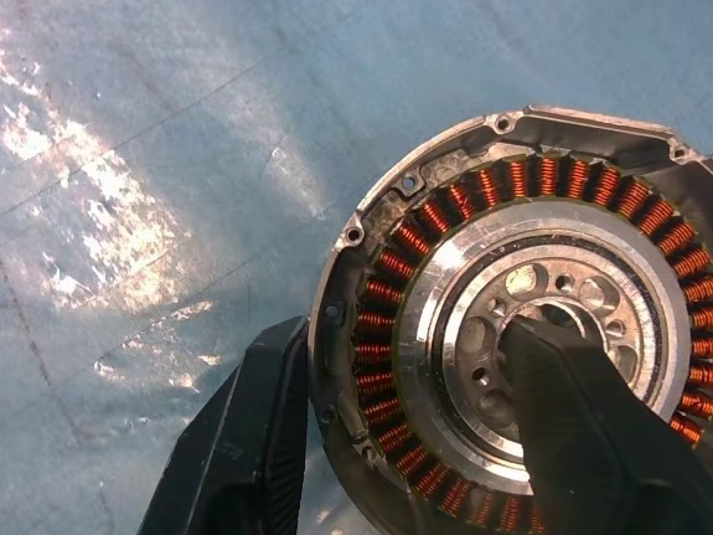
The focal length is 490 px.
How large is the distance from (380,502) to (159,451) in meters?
0.050

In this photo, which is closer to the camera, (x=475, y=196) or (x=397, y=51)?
(x=475, y=196)

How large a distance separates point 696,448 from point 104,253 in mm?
134

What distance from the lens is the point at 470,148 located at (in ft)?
0.330

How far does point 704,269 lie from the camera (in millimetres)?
104

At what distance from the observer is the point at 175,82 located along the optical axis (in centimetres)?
11.6

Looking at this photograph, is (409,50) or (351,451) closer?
(351,451)

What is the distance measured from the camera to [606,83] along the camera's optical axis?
14.5 cm

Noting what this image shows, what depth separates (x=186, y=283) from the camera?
0.112 meters

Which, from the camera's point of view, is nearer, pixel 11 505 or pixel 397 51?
pixel 11 505

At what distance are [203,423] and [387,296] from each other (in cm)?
4.5

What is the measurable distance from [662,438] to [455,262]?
4.7 cm

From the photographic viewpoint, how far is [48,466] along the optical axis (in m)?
0.102

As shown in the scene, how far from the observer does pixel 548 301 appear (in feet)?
0.334

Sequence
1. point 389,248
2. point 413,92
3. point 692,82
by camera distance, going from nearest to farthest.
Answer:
point 389,248
point 413,92
point 692,82

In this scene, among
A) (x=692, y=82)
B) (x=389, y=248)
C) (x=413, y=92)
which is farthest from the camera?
(x=692, y=82)

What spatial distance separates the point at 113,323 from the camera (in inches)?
4.24

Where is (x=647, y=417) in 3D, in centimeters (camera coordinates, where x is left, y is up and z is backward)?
(-4.0, -2.1, -6.6)

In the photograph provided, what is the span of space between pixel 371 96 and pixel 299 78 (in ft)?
0.061

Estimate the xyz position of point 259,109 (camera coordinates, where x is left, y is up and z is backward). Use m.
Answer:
(0.024, 0.038, -0.119)

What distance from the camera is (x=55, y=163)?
108 mm

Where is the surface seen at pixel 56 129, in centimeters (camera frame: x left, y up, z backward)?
(6.7, 3.1, -10.9)
